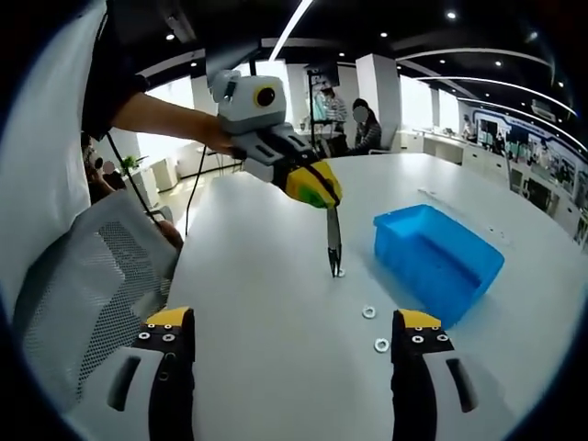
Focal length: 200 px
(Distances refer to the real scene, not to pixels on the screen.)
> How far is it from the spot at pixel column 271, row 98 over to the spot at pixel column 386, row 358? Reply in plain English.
The spot at pixel column 386, row 358 lies at a distance from the spot at pixel column 271, row 98 of about 283 mm.
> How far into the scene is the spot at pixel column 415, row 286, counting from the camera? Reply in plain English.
The depth at the spot at pixel column 415, row 286 is 182 mm.
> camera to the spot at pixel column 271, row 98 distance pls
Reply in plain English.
In camera coordinates, the spot at pixel column 271, row 98 has a depth of 178 mm.
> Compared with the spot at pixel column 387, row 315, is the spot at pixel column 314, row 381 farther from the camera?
no
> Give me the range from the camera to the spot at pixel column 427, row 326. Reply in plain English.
From the viewpoint of this photo, the spot at pixel column 427, row 326 is 72 mm away.
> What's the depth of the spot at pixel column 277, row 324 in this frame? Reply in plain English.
From the lens, the spot at pixel column 277, row 324 is about 178 mm away.
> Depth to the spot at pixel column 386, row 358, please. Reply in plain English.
The distance between the camera and the spot at pixel column 386, row 358 comes out to 129 mm.
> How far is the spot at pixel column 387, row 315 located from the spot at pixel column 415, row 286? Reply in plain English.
The distance from the spot at pixel column 387, row 315 to the spot at pixel column 415, row 286 is 49 mm.
